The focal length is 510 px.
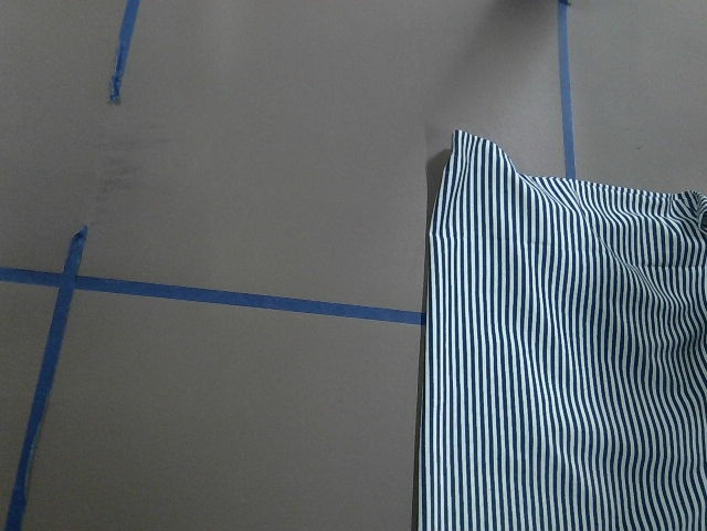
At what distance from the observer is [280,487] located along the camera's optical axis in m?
0.355

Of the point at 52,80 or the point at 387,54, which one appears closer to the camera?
the point at 52,80

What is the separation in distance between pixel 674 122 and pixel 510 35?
18.3 centimetres

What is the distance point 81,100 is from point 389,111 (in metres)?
0.250

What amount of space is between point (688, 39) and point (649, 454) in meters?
0.428

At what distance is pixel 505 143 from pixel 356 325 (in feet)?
0.713

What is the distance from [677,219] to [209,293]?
1.367 ft

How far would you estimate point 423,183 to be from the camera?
43.7 centimetres

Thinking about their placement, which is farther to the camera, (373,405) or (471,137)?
(471,137)

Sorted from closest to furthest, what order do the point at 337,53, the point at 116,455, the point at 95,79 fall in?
1. the point at 116,455
2. the point at 95,79
3. the point at 337,53

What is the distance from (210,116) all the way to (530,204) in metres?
0.276

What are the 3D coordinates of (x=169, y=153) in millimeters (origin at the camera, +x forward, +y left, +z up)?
(405, 145, 91)

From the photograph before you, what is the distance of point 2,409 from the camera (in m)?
0.338

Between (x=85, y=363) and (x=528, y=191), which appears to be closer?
(x=85, y=363)

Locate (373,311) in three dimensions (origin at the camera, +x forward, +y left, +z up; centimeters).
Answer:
(40.1, -1.6, -3.3)

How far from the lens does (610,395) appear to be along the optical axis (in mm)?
416

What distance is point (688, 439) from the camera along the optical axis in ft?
1.350

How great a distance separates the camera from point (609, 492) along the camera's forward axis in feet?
1.294

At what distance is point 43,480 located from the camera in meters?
0.331

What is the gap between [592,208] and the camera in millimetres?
458

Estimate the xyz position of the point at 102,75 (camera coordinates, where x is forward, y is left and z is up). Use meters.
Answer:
(0.412, 0.203, 0.155)

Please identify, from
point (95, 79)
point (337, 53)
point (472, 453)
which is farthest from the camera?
point (337, 53)

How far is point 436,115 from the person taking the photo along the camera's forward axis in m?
0.458
